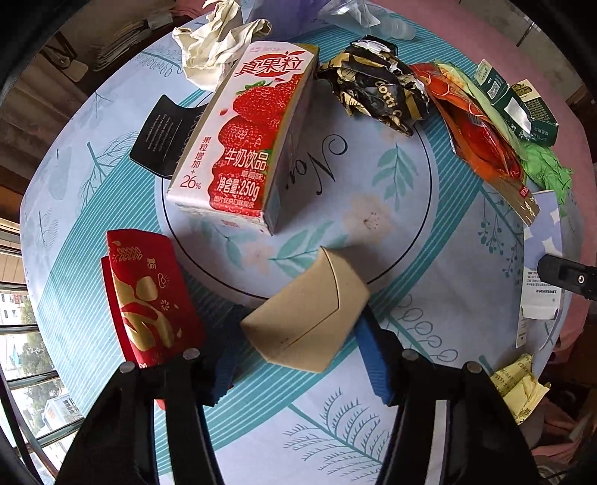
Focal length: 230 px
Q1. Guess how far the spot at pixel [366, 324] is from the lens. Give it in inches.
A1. 3.9 inches

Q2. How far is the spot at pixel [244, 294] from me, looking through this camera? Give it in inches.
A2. 5.0 inches

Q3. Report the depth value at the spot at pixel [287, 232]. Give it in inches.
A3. 5.2 inches

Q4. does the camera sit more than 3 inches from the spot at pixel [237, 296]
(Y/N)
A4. Y

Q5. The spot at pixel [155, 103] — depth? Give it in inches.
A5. 5.9 inches

